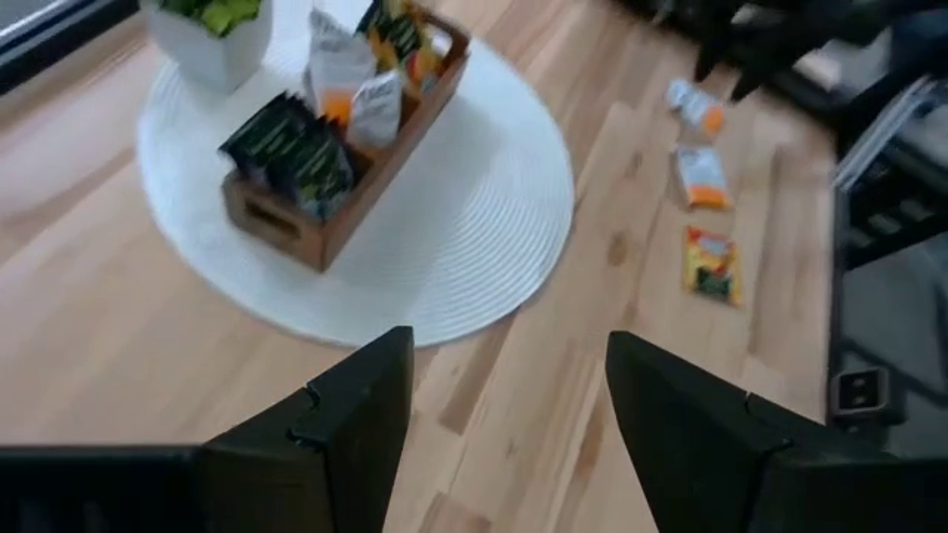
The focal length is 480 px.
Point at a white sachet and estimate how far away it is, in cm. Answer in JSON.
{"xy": [374, 119], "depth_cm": 36.4}
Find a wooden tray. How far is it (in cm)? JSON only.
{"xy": [264, 215], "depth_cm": 33.0}
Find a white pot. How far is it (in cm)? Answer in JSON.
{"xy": [218, 61], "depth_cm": 35.8}
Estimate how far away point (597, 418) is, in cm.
38.6
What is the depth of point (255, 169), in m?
0.306
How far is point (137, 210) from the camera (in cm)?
33.9
